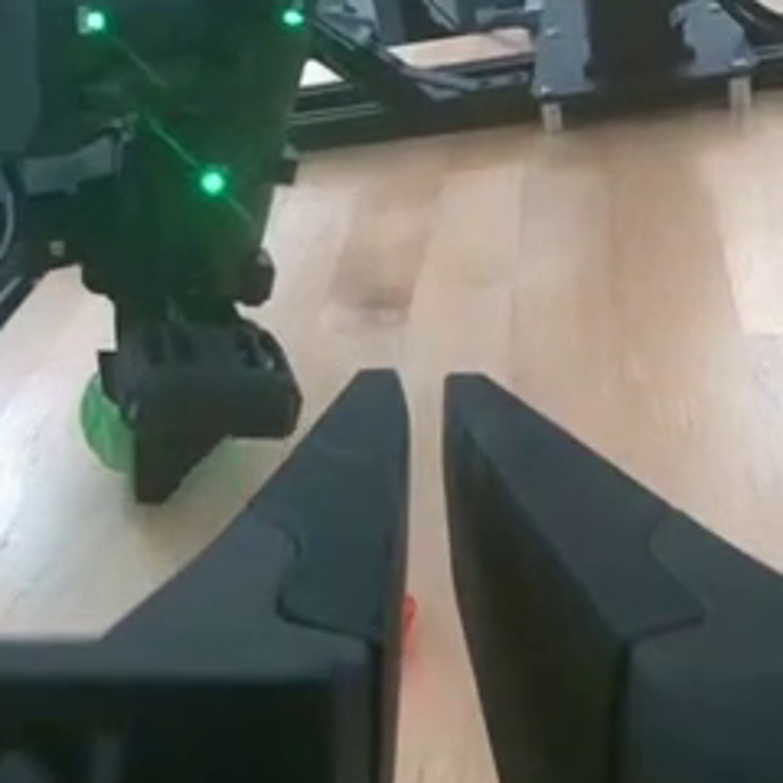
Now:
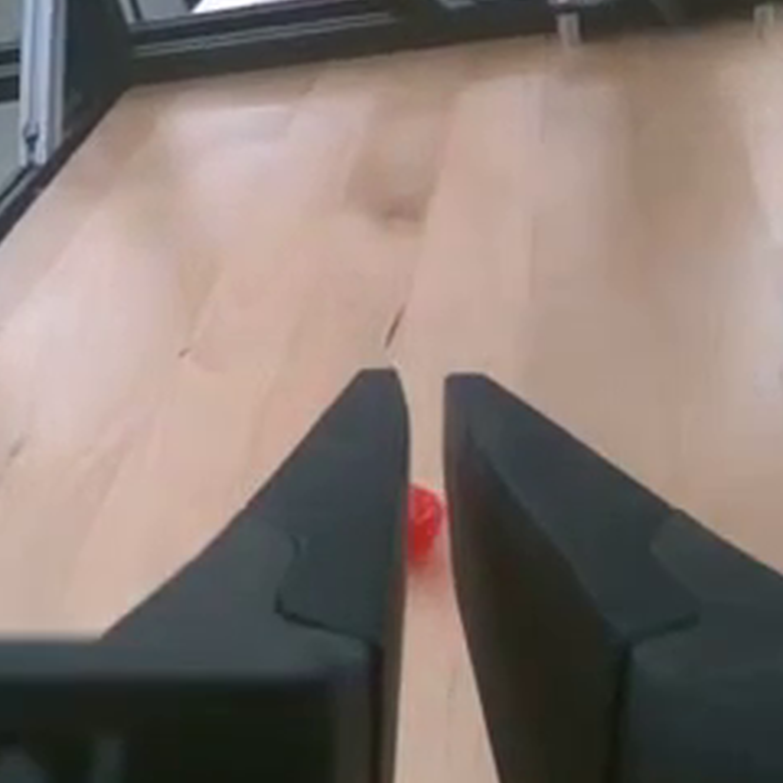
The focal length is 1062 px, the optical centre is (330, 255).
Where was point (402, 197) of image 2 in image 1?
[387, 286]
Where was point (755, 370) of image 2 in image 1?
[724, 458]
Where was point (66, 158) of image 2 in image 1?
hidden
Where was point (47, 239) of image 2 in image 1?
[41, 329]
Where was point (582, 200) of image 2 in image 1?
[560, 288]
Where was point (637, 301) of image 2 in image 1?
[611, 390]
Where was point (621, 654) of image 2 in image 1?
on the gripper
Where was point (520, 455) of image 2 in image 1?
on the gripper
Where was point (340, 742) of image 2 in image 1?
on the gripper
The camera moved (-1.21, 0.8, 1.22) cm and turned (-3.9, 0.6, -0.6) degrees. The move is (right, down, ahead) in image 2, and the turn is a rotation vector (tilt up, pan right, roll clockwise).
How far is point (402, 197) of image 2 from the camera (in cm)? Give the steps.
Same point in image 1: (387, 286)
Lens distortion: small
Without the rotation = (387, 286) rotated by (3.9, -0.6, 0.6) degrees = (376, 214)
Disparity in x = 376 - 402 = -26 px
Pixels from centre = 376 - 330 = 46 px
Depth = (focal length × move right - pixels from centre × move ahead) / disparity = (1062 × (-1.21) - 46 × 1.22) / (-26) = (-1285.02 - 56.12) / (-26) = -1341.14 / (-26) = 51.6 cm
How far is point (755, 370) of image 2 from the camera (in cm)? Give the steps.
Same point in image 1: (724, 458)
Lens distortion: small
Without the rotation = (724, 458) rotated by (3.9, -0.6, 0.6) degrees = (706, 387)
Disparity in x = 706 - 755 = -49 px
Pixels from centre = 706 - 330 = 376 px
Depth = (focal length × move right - pixels from centre × move ahead) / disparity = (1062 × (-1.21) - 376 × 1.22) / (-49) = (-1285.02 - 458.72) / (-49) = -1743.74 / (-49) = 35.6 cm
